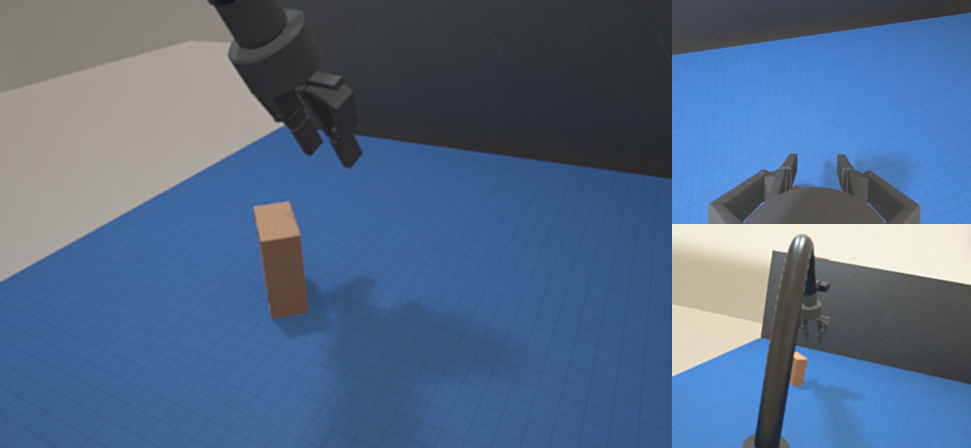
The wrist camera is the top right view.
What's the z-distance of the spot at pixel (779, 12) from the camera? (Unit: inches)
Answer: About 16.3 inches from the camera.
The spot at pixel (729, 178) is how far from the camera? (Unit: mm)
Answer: It's roughly 274 millimetres from the lens.
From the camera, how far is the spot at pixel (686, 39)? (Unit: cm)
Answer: About 40.9 centimetres from the camera.
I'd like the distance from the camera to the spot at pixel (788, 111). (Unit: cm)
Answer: It's roughly 34.2 centimetres from the lens.
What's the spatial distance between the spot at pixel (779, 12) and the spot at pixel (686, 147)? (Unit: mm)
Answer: Close to 429 millimetres.
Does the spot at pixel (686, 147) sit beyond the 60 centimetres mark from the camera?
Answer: No
